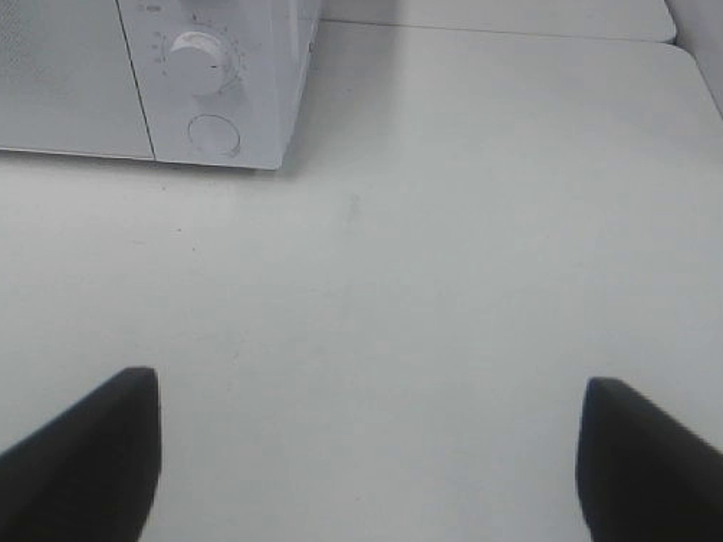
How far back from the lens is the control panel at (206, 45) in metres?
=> Approximately 0.430 meters.
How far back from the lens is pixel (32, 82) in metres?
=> Approximately 0.472 meters.
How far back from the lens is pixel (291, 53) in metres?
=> Approximately 0.505 meters.
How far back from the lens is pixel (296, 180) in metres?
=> Approximately 0.532 meters.
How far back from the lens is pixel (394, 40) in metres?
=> Approximately 0.654 meters.
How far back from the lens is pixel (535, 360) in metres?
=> Approximately 0.429 meters.
